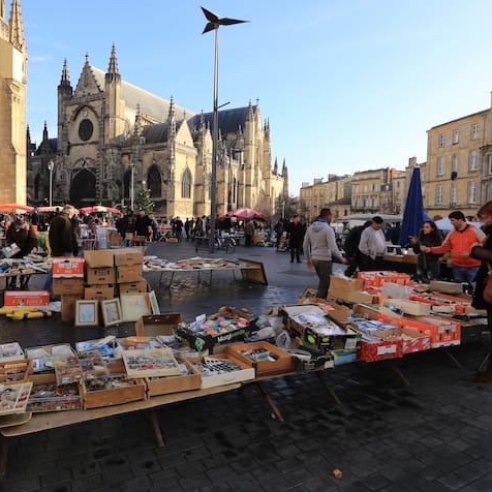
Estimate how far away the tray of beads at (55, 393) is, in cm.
272.1
